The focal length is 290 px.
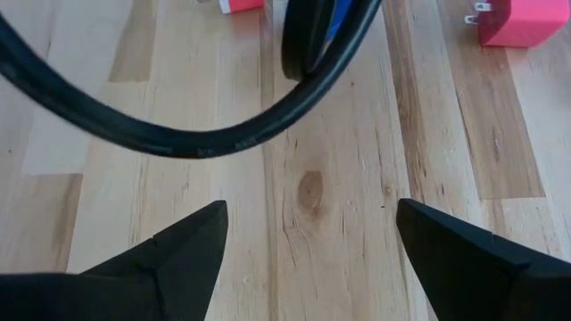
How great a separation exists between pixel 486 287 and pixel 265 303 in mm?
137

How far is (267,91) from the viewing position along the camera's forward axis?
21.3 centimetres

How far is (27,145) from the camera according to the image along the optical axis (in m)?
0.204

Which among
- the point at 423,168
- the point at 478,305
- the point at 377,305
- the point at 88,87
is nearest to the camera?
the point at 478,305

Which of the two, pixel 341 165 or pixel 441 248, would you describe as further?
pixel 341 165

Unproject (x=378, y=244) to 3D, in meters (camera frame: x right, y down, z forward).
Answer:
(0.055, 0.053, 0.182)

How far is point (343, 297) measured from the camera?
0.174 m

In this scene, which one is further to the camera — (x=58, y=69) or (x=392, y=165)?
(x=58, y=69)

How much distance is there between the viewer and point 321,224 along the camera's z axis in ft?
0.611

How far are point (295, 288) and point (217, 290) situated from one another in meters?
0.048

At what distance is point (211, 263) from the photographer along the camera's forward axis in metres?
0.087

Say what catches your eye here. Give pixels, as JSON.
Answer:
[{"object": "black cable", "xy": [178, 134]}]

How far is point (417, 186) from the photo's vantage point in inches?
7.56

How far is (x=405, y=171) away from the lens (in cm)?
19.5

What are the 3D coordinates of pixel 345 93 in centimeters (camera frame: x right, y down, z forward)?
(4.0, -5.0, 21.2)

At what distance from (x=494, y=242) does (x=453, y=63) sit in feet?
0.622

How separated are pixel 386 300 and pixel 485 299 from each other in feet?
0.395

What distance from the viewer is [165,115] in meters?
0.209
